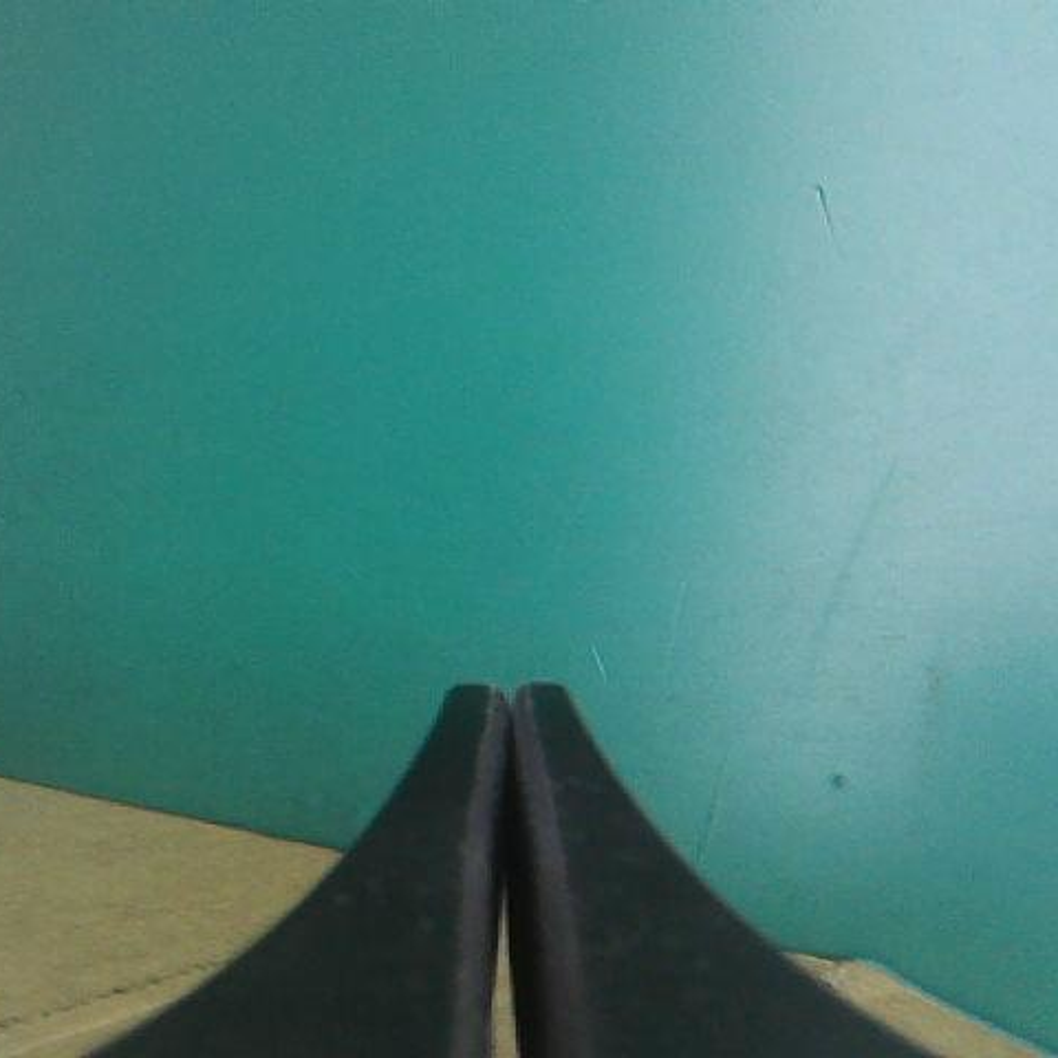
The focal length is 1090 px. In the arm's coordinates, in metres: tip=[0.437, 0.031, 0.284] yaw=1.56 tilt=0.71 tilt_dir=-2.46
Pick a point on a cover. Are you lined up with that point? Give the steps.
Cover: at (455, 331)
Spot straight below the gripper: (855, 710)
Gap right in the image ~ -0.129 m
Gap up in the image ~ 0.124 m
Image right, in the arm's axes = (cos(yaw), sin(yaw)) = (cos(1.56), sin(1.56)) = (0.011, 1.000)
Image up, in the arm's axes = (-sin(yaw), cos(yaw)) = (-1.000, 0.011)
Move = gap right * image right + gap up * image up = -0.129 * (0.011, 1.000) + 0.124 * (-1.000, 0.011) = (-0.125, -0.128) m
New position = tip + move = (0.437, 0.031) + (-0.125, -0.128) = (0.312, -0.097) m
Length of the move = sqrt((-0.125)**2 + (-0.128)**2) = 0.179 m
Lined up (within 0.02 m)? 0.179 >= 0.02, so no
